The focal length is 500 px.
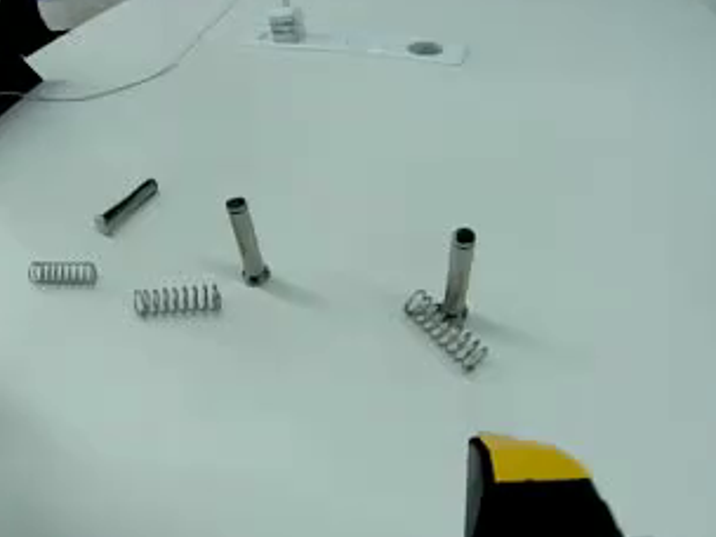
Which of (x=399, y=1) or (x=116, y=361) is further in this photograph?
(x=399, y=1)

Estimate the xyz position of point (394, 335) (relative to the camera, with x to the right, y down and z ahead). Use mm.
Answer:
(20, 36, 264)

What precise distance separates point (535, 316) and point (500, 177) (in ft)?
0.404

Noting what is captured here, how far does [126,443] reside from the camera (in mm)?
219

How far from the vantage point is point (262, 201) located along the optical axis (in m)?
0.346

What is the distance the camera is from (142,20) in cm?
71.3

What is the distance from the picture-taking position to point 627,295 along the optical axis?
269 millimetres

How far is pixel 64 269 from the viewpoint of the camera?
0.970 feet

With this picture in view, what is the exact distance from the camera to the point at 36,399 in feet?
0.765

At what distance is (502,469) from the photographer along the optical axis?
0.070m

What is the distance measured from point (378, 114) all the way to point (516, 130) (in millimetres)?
123

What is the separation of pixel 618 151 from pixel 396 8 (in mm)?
397

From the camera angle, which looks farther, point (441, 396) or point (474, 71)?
point (474, 71)

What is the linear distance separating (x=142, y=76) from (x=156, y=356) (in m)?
0.425

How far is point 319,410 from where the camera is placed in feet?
0.769

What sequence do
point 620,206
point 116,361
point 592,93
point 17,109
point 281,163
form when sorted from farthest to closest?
point 17,109, point 592,93, point 281,163, point 620,206, point 116,361

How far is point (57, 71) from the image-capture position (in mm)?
598

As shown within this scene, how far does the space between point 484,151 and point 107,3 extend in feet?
11.426

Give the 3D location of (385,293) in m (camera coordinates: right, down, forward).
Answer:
(0.016, 0.014, 0.284)

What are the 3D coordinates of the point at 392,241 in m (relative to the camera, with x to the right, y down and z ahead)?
(0.022, -0.017, 0.312)

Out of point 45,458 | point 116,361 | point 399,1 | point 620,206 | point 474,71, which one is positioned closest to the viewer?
point 45,458

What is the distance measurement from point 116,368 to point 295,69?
0.373 metres

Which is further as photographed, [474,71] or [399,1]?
[399,1]
